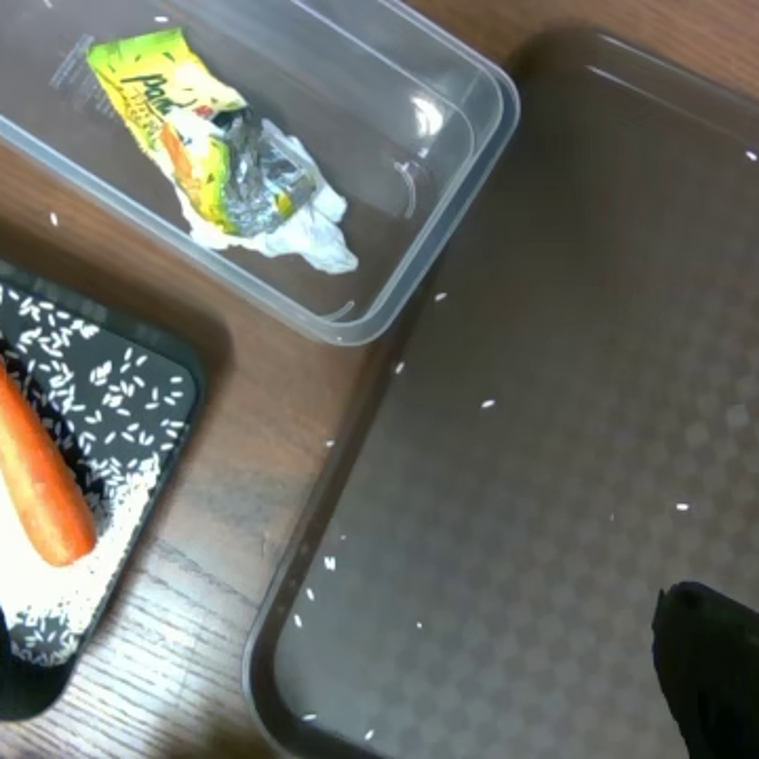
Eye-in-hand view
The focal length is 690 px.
forward reach from the gripper tips to the brown serving tray at (x=667, y=407)	0.25 m.
L/R of the brown serving tray at (x=667, y=407) w.r.t. gripper	Right.
